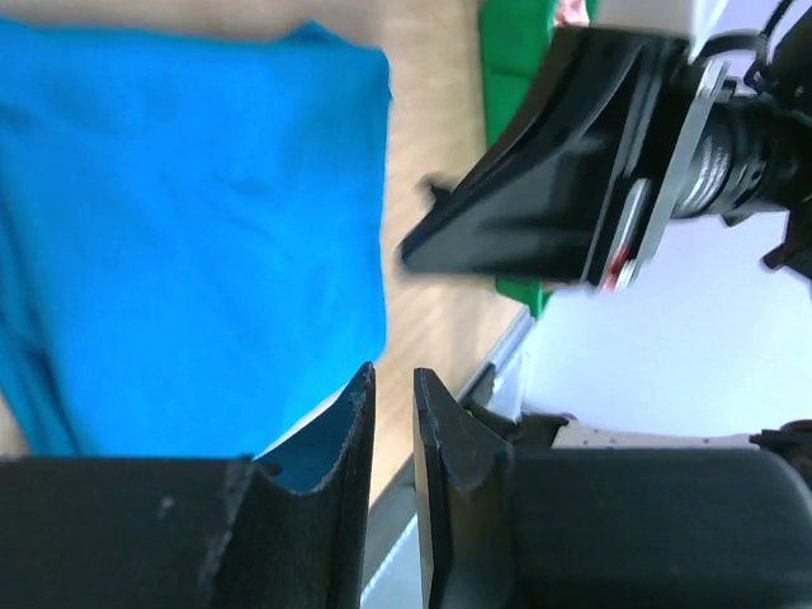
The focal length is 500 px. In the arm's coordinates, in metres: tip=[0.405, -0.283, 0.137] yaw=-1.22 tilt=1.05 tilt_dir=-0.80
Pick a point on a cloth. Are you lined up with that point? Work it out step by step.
Cloth: at (193, 180)
Where the gripper would land if it went straight down: (168, 281)
Error right in the picture ≈ 0.020 m
Error up in the picture ≈ 0.035 m
Picture right, in the arm's axes = (cos(yaw), sin(yaw)) = (cos(-1.22), sin(-1.22)) = (0.344, -0.939)
Picture up, in the arm's axes = (-sin(yaw), cos(yaw)) = (0.939, 0.344)
Move = error right × picture right + error up × picture up = 0.020 × (0.344, -0.939) + 0.035 × (0.939, 0.344) = (0.040, -0.007) m
Goal = tip + move = (0.405, -0.283) + (0.040, -0.007) = (0.445, -0.290) m
Distance to move = √(0.040² + (-0.007)²) = 0.041 m
Lined up (within 0.02 m)? 0.041 ≥ 0.02, so no
